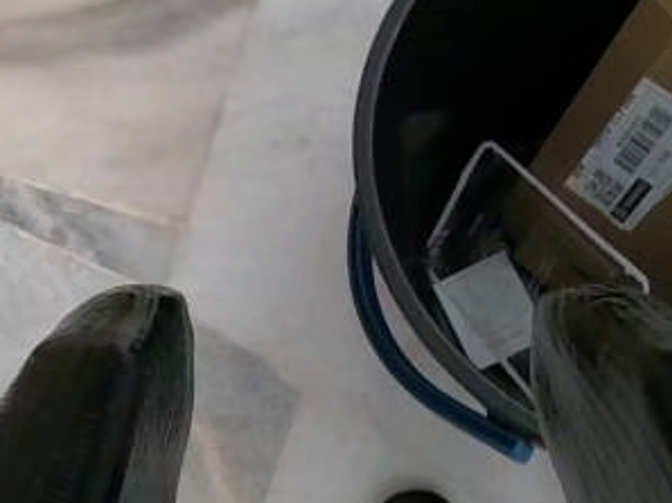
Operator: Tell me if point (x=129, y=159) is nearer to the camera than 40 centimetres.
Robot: no
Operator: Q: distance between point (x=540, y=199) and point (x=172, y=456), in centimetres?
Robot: approx. 55.3 centimetres
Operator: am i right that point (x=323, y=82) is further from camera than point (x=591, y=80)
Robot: yes
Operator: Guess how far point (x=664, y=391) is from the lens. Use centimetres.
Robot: approx. 7.2 centimetres
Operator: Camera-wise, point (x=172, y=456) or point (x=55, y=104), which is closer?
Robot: point (x=172, y=456)
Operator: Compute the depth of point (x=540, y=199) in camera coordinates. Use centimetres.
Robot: approx. 62.2 centimetres
